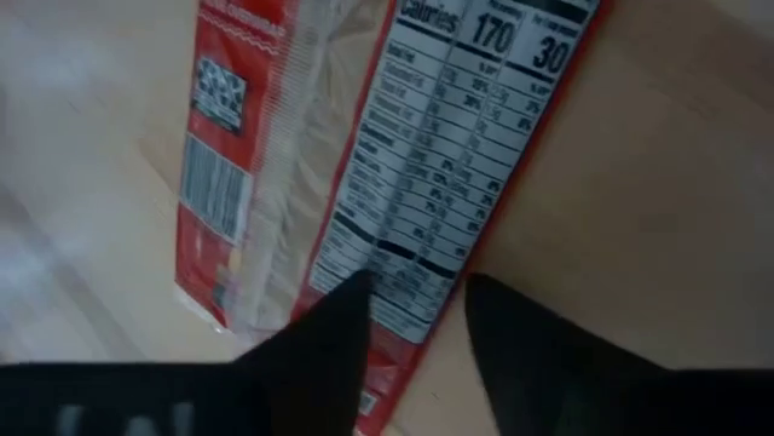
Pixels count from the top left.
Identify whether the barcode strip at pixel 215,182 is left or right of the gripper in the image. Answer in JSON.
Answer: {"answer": "left"}
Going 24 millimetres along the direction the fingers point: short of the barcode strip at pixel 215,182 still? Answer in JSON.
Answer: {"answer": false}
